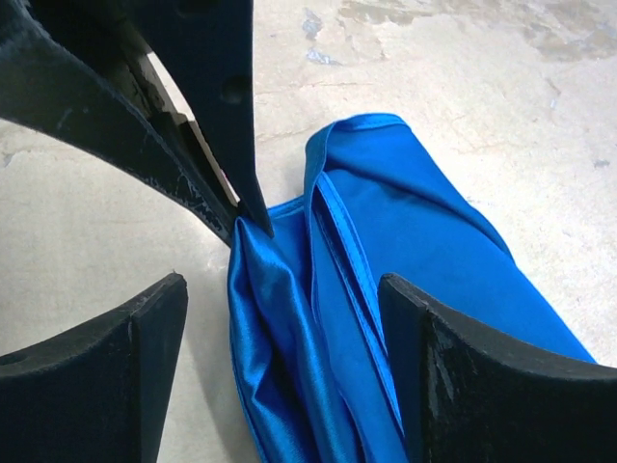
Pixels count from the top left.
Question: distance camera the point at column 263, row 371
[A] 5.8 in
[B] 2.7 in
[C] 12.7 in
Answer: A

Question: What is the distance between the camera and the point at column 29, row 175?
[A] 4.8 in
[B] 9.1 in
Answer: B

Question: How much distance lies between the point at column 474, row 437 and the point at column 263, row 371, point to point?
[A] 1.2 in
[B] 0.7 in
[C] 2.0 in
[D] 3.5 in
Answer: D

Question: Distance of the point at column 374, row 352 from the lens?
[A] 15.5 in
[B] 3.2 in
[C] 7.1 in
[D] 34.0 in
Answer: C

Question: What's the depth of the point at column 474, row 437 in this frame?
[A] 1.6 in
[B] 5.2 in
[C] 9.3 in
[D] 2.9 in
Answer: D

